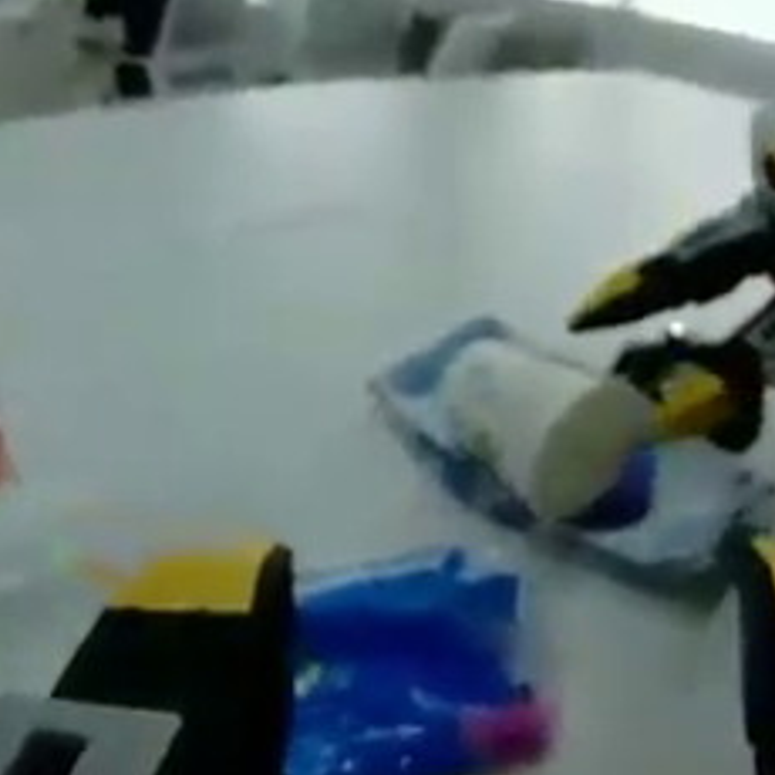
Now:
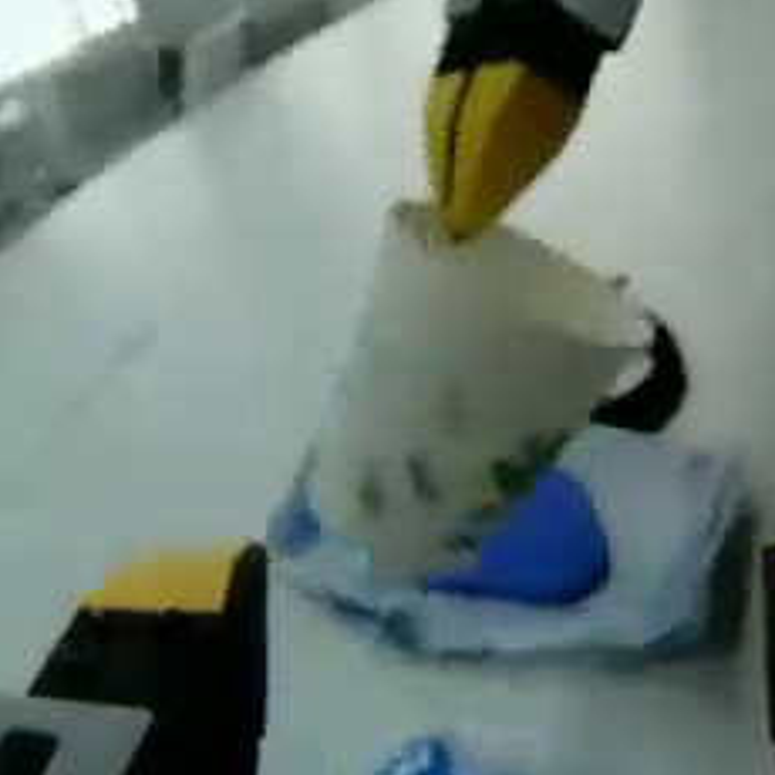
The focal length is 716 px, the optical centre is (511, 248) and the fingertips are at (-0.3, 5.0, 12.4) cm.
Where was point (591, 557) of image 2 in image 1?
[633, 499]
